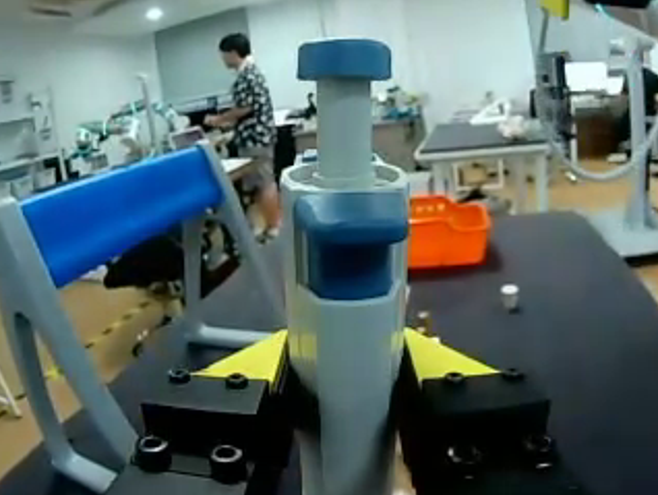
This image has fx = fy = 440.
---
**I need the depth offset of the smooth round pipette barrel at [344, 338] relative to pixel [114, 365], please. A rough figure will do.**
My estimate is -6ft.

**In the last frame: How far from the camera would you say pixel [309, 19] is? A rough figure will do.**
17ft, roughly.

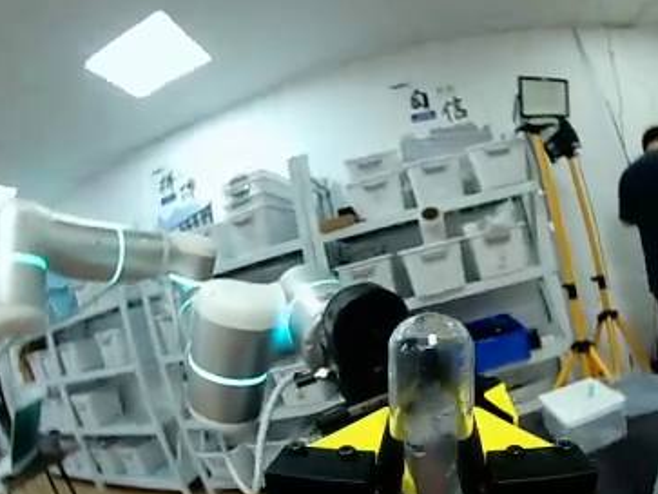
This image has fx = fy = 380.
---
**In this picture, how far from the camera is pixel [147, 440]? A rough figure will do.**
Pixel [147, 440] sits about 8ft away.

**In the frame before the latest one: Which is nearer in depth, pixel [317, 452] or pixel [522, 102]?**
That's pixel [317, 452].

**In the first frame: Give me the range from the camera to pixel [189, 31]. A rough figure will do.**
Roughly 18ft.

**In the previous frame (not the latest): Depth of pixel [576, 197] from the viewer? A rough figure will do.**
Estimated at 11ft.

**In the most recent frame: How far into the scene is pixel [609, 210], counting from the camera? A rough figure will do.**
It's 6ft away.

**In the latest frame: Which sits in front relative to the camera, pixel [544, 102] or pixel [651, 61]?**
Going with pixel [544, 102].

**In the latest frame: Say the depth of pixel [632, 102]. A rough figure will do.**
I'd estimate 6ft.

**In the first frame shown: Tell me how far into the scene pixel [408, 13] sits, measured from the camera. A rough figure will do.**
About 16ft from the camera.

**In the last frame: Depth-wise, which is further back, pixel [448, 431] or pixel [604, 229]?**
The more distant is pixel [604, 229].

